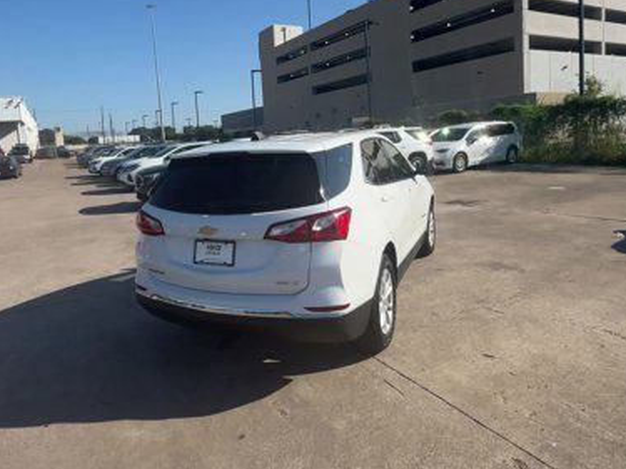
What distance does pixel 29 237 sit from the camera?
9.54 m

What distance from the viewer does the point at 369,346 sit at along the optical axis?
4067 mm

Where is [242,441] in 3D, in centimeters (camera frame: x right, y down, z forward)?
(-41, 118, 313)

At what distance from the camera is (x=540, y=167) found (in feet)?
59.8

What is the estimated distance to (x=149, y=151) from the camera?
22.5 m

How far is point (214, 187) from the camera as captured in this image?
373 cm

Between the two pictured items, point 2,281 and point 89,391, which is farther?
point 2,281

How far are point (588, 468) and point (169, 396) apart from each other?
2501 mm

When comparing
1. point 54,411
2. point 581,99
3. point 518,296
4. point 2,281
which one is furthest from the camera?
point 581,99

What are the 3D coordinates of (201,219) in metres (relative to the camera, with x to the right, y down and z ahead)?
(-0.79, -0.12, 3.60)

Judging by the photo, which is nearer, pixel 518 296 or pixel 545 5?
pixel 518 296

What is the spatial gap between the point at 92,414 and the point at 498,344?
9.90 ft

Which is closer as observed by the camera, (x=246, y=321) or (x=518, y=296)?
(x=246, y=321)

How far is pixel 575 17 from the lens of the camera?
46.3m

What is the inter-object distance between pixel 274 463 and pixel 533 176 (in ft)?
50.1

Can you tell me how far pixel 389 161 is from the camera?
16.9 ft

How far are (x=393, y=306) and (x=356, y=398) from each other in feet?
3.31

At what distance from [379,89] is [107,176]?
42.0 m

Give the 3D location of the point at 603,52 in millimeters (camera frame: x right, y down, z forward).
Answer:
(27610, -17471, 48701)

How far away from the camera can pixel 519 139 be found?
20.8 m

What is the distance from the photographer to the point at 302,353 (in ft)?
13.8

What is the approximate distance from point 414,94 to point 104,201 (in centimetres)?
4529

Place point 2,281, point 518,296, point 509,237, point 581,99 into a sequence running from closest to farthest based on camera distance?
point 518,296 → point 2,281 → point 509,237 → point 581,99
